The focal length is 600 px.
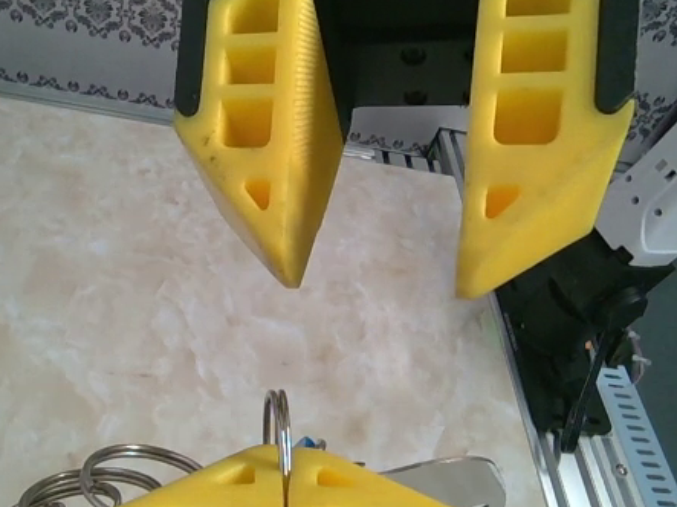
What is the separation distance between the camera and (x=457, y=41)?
15.7cm

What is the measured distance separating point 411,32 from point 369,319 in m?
0.412

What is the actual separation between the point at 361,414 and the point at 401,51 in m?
0.374

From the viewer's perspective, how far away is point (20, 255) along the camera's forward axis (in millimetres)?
489

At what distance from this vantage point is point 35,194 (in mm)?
537

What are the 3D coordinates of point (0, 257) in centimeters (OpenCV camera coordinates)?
(-28.5, 0.3, 48.2)

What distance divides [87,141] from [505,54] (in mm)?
576

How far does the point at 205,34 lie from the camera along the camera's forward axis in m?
0.123

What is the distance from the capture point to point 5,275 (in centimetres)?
47.2

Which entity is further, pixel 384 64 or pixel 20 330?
pixel 20 330

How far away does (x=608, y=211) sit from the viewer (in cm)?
48.3

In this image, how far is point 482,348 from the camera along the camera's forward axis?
0.570m

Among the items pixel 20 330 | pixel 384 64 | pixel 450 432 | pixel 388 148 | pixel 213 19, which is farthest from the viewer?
pixel 388 148

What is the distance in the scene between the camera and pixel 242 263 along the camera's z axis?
555 mm

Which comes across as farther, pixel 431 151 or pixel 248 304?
pixel 431 151

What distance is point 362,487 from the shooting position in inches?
3.07

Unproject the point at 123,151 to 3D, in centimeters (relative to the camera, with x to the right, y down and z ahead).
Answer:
(-22.4, -10.6, 60.7)

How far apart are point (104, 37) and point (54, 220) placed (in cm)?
26.1

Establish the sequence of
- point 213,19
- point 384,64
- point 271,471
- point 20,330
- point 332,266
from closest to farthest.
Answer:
point 271,471
point 213,19
point 384,64
point 20,330
point 332,266

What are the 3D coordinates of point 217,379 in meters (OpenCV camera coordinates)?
(-0.096, 0.100, 0.469)

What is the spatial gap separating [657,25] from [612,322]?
0.406 meters

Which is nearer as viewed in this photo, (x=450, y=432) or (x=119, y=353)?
(x=119, y=353)
